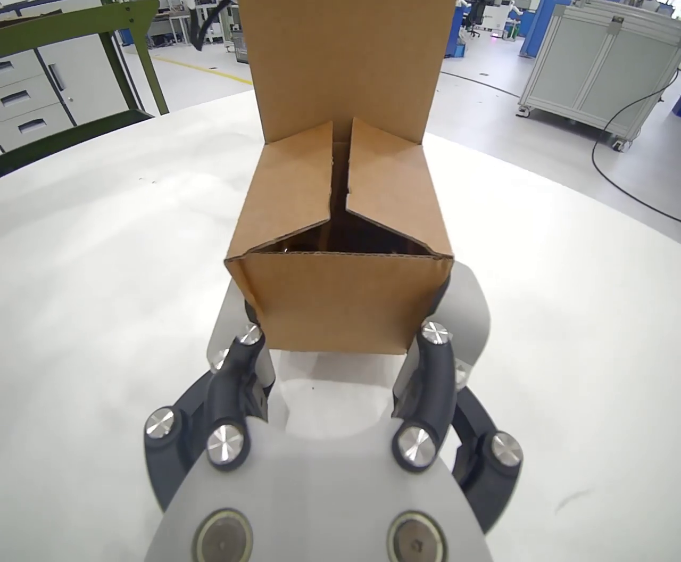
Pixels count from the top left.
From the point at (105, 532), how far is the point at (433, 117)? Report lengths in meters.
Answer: 2.76 m
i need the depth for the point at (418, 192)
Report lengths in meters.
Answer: 0.09 m
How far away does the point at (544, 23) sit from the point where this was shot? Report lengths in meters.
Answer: 3.47 m
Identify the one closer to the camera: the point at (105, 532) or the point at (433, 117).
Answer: the point at (105, 532)
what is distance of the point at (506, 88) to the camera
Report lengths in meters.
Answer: 2.88 m
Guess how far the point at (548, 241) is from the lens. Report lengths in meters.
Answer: 0.22 m
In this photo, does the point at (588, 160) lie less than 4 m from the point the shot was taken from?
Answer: yep
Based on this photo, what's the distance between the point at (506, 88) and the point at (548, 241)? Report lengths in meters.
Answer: 3.99 m
